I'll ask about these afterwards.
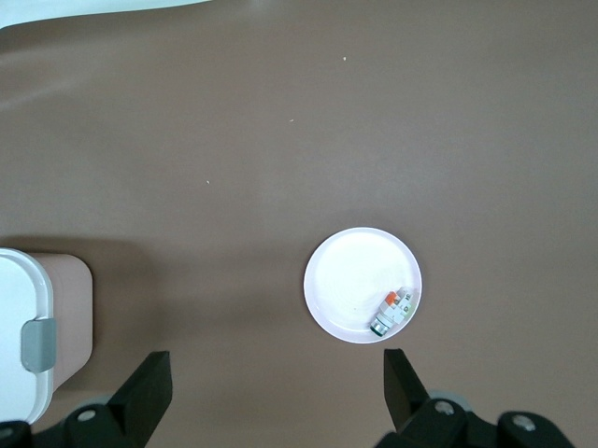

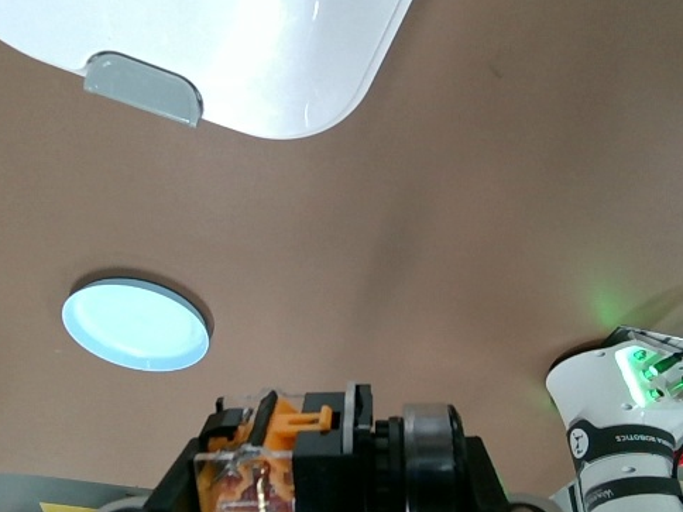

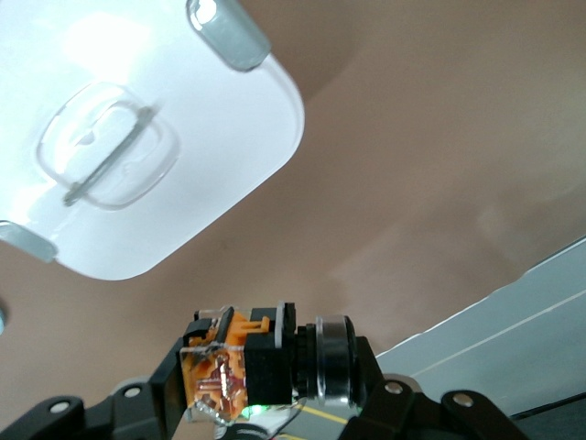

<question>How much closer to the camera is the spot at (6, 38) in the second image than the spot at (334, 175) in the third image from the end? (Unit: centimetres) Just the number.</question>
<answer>27.9</answer>
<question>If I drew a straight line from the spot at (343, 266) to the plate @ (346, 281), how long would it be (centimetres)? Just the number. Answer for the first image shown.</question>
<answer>2.5</answer>
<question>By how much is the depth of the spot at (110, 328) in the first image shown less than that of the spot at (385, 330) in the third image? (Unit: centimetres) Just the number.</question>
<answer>20.9</answer>
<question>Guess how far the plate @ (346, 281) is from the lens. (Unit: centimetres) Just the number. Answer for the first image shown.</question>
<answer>58.5</answer>
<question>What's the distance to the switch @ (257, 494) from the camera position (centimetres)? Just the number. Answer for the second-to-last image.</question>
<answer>13.1</answer>
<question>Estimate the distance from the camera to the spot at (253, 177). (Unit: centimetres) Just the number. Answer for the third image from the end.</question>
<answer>58.7</answer>
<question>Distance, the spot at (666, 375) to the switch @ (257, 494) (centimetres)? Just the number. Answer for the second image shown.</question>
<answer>71.6</answer>
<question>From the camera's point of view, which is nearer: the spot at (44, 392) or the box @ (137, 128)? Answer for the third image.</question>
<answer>box @ (137, 128)</answer>
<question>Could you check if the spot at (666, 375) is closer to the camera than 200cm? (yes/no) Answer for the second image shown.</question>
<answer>Yes.</answer>
